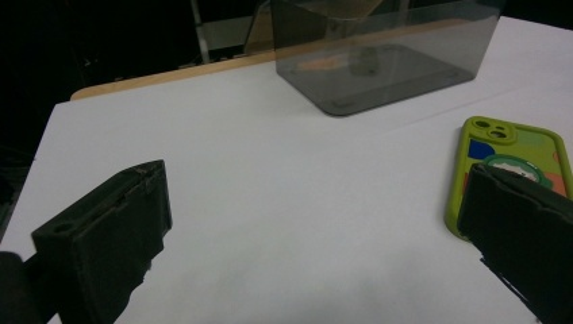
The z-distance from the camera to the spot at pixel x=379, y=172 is 24.5 cm.
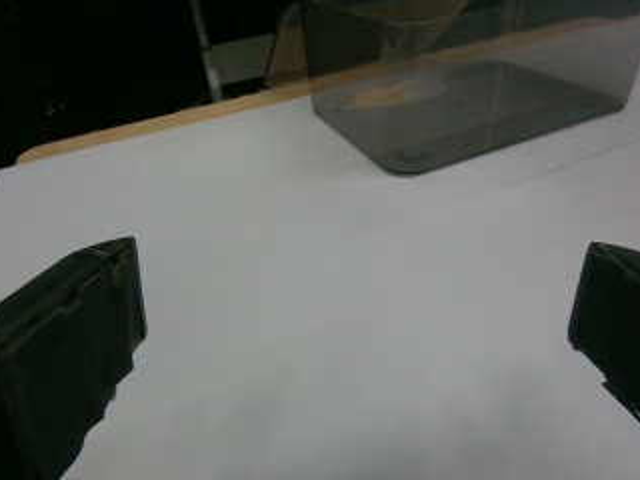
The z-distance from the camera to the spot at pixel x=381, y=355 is 19.0 cm.
